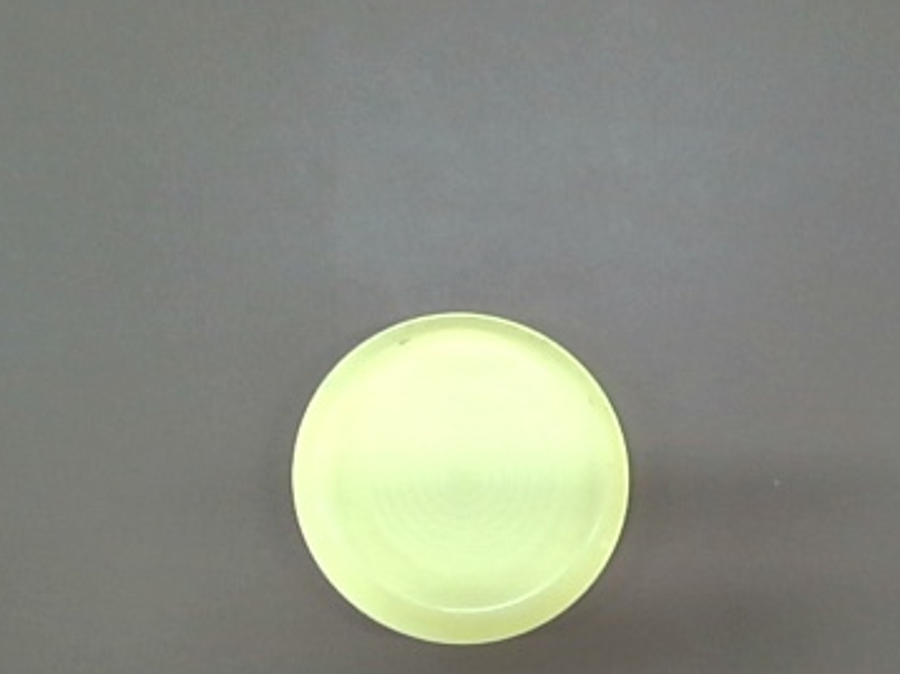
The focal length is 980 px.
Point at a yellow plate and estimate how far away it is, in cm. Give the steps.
Location: (461, 451)
Edges: (292, 479), (627, 479)
Apparent size = 627 - 292 = 335 px
Real size ≈ 18.6 cm
Distance from the camera = focal length · real size / apparent size = 980 · 18.6 / 335 = 54.4 cm
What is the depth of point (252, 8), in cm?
51.8
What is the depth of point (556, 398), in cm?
54.5
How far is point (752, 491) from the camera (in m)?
0.556
